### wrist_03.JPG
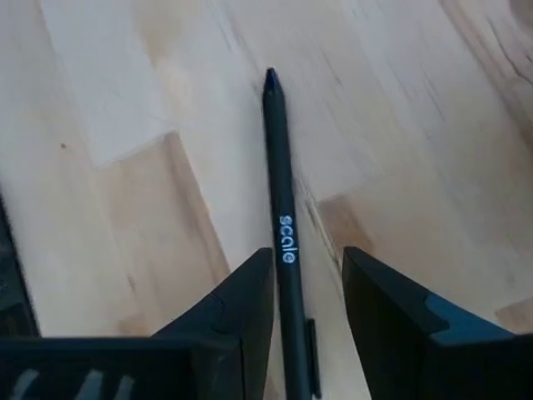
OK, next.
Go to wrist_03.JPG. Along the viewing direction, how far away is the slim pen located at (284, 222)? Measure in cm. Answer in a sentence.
The slim pen located at (284, 222) has a depth from the camera of 14 cm.
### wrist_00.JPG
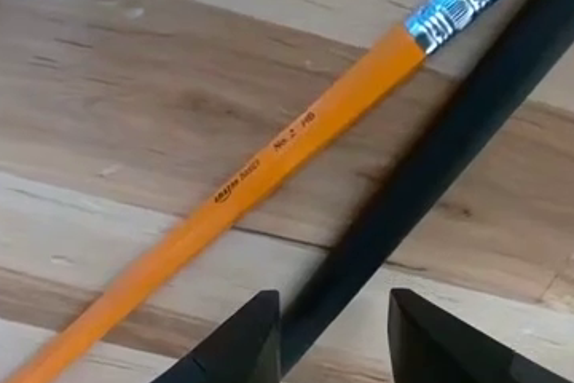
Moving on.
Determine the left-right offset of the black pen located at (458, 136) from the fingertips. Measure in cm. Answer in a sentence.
The side offset from the fingertips to the black pen located at (458, 136) works out to 2 cm to the right.
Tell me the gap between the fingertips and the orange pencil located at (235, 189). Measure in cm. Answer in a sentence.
The orange pencil located at (235, 189) sits 3 cm from the gripper's fingertips.
